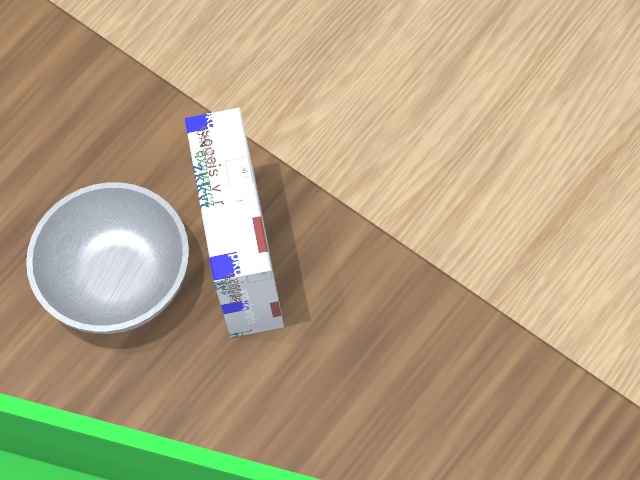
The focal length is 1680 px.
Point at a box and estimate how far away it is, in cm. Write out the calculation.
Location: (233, 222)
Edges: (211, 113), (254, 332)
Apparent size = √((254 − 211)² + (332 − 113)²) = 223 px
Actual size ≈ 11.0 cm
Depth = focal length × actual size ÷ apparent size = 1680 × 11.0 ÷ 223 = 82.9 cm
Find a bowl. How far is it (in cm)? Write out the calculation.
Location: (108, 258)
Edges: (35, 294), (181, 221)
Apparent size = √((181 − 35)² + (294 − 221)²) = 163 px
Actual size ≈ 8.0 cm
Depth = focal length × actual size ÷ apparent size = 1680 × 8.0 ÷ 163 = 82.5 cm
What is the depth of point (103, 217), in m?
0.852
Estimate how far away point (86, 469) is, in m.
0.795
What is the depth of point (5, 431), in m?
0.774
